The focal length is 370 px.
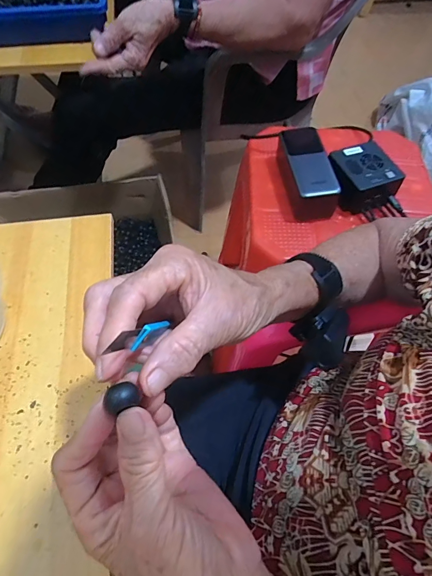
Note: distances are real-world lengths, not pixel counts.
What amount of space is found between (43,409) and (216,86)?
0.666 m

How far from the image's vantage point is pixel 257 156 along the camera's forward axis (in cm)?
57.3

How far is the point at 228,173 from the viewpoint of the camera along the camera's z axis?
1.230 meters

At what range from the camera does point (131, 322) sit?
195mm

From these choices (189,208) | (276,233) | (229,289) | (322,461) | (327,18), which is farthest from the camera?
(189,208)

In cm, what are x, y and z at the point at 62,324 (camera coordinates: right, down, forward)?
(-15.9, 3.8, 38.6)

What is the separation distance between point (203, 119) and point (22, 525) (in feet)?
2.545

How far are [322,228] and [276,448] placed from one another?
29.2 centimetres

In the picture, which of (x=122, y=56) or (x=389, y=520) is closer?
(x=389, y=520)

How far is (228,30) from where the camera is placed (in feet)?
1.940

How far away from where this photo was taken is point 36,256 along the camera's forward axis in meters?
0.428

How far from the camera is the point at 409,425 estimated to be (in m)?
0.243

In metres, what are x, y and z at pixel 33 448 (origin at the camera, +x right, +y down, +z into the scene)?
(-0.159, 0.140, 0.326)

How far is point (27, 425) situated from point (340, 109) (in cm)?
155.1

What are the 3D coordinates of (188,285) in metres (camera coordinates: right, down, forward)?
(-0.017, -0.001, 0.227)

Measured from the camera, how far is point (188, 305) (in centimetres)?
22.7

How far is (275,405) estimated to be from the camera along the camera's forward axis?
401 millimetres

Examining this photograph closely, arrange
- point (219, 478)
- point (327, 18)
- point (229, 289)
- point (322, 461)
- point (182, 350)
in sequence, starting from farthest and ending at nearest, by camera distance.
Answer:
1. point (327, 18)
2. point (219, 478)
3. point (322, 461)
4. point (229, 289)
5. point (182, 350)

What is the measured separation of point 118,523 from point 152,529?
0.027m

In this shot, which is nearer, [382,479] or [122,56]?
[382,479]

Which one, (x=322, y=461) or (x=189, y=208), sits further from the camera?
(x=189, y=208)

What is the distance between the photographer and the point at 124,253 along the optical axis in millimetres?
926

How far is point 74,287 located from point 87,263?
0.114 feet
